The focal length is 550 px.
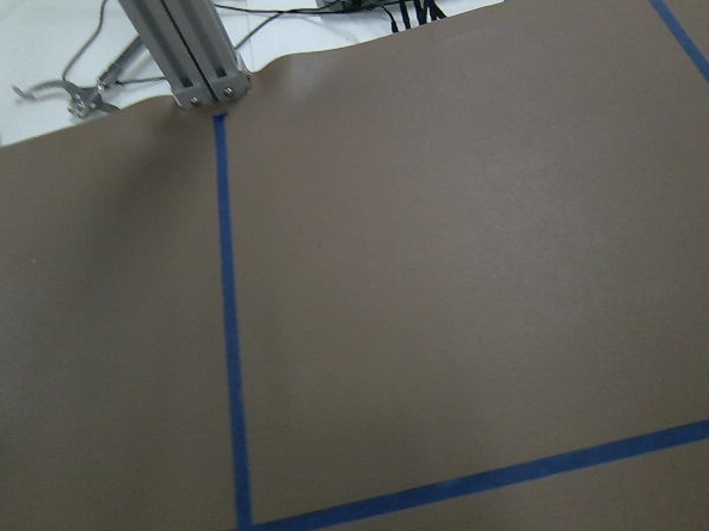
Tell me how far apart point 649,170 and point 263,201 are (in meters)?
0.297

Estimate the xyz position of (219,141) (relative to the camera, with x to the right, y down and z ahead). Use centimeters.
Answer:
(-12.3, -11.3, 50.1)

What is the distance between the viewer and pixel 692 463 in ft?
1.004

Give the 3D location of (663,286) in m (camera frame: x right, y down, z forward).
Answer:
(0.200, 0.014, 0.357)

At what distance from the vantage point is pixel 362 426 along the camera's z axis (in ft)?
1.158

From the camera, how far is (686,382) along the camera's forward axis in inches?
12.85

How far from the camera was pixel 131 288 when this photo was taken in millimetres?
442

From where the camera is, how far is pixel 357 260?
412 mm

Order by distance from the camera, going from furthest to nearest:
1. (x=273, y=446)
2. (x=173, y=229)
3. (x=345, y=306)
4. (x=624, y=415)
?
(x=173, y=229)
(x=345, y=306)
(x=273, y=446)
(x=624, y=415)

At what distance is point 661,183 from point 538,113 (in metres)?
0.109

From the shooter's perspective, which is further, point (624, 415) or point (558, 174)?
point (558, 174)

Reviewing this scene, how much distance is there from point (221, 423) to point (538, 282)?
0.235m

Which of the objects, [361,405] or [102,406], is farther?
[102,406]

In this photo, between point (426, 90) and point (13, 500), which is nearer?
point (13, 500)

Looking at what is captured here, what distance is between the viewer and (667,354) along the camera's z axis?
1.102 ft

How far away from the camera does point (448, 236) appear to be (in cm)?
40.7

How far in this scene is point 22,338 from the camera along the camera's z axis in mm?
440

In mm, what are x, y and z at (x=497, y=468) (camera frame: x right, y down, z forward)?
(84, 120, 325)

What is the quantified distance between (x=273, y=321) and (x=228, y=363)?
0.043 metres

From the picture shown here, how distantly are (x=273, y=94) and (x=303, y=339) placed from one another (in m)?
0.249

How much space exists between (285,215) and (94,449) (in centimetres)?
21.7

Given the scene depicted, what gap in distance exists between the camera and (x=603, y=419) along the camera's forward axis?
1.069 ft

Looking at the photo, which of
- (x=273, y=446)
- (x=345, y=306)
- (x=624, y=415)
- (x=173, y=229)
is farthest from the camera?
(x=173, y=229)
